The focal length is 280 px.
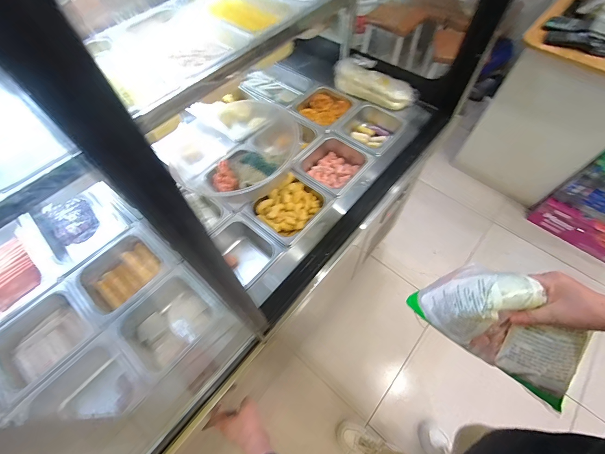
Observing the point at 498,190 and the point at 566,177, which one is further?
the point at 498,190

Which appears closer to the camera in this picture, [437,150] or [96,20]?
[96,20]

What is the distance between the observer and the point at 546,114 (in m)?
1.201

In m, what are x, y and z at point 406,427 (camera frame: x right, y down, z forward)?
(0.411, 0.790, 1.104)

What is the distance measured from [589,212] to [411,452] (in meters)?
1.317

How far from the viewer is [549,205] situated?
1.373 metres

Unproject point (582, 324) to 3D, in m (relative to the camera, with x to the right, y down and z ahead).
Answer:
(0.345, 0.120, 0.346)

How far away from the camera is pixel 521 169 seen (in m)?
1.488

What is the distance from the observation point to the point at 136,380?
0.497 metres

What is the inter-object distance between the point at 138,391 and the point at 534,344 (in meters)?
0.626

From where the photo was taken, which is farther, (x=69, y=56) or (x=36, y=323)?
(x=36, y=323)

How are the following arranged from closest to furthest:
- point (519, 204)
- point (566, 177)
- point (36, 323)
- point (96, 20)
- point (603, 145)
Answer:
point (36, 323) < point (96, 20) < point (603, 145) < point (566, 177) < point (519, 204)

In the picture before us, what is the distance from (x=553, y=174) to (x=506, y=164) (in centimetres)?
20.7

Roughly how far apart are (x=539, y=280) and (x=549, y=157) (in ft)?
4.560

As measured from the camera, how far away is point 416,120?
0.837 m

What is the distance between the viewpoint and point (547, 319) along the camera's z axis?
36.3cm

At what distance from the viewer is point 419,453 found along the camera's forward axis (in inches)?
41.45

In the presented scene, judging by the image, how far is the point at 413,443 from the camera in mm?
1072

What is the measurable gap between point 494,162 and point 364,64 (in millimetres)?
1111

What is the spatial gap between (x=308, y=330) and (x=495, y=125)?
133.4 centimetres

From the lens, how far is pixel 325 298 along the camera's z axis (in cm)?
135.4

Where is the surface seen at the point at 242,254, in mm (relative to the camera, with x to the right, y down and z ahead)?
(-145, 67, 673)

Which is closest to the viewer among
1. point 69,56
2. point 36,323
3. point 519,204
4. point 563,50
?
point 69,56
